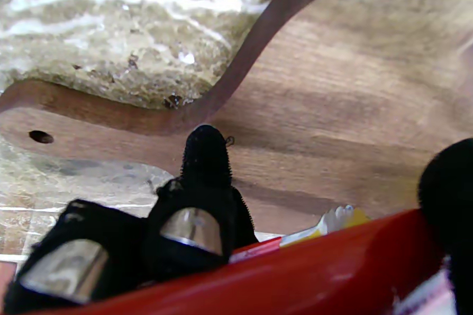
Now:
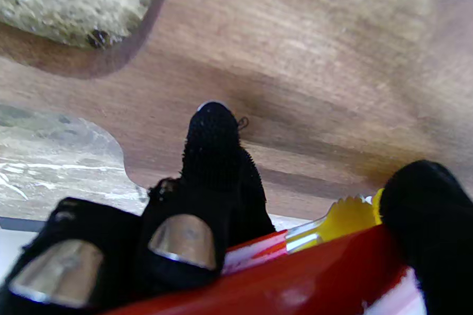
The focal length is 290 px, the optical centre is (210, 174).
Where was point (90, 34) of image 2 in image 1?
[167, 98]
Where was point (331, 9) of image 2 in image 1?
[380, 72]
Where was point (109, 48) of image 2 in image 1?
[183, 109]
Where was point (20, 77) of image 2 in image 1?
[111, 138]
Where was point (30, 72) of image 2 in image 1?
[120, 134]
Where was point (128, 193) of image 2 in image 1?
hidden
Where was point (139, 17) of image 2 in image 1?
[211, 84]
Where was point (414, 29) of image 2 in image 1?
[448, 79]
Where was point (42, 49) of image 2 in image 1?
[129, 114]
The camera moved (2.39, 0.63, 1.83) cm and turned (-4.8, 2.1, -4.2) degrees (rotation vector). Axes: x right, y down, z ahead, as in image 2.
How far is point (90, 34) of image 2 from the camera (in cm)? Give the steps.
Same point in image 1: (167, 98)
Lens distortion: small
Corrected for the turn = (167, 98) rotated by (4.8, -2.1, 4.2) degrees = (162, 67)
Disparity in x = 162 - 90 = 72 px
Pixels from centre = 162 - 210 = -48 px
Depth = (focal length × move right - pixels from centre × move ahead) / disparity = (290 × 2.39 - (-48) × 1.83) / 72 = (693.1 - (-87.84)) / 72 = 780.94 / 72 = 10.8 cm
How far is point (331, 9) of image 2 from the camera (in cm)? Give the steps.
Same point in image 1: (380, 72)
Lens distortion: small
Corrected for the turn = (380, 72) rotated by (4.8, -2.1, 4.2) degrees = (379, 59)
Disparity in y = 59 - 9 = 50 px
Pixels from centre = 59 - 174 = -115 px
Depth = (focal length × move down - pixels from centre × move ahead) / disparity = (290 × 0.63 - (-115) × 1.83) / 50 = (182.7 - (-210.45)) / 50 = 393.15 / 50 = 7.9 cm
